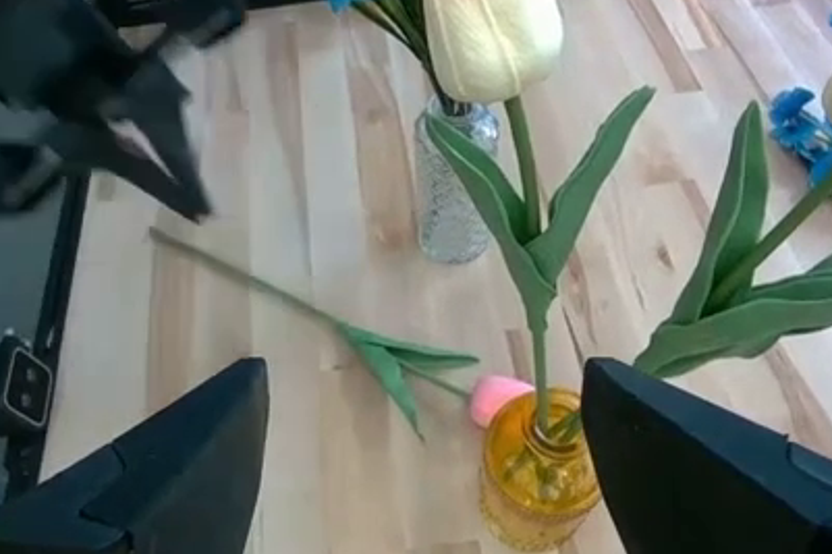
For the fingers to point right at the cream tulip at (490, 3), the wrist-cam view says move up.
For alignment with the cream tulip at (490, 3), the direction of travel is right.
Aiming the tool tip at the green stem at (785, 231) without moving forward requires 0.10 metres to the right and 0.00 metres up.
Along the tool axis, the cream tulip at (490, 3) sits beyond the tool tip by 0.07 metres.
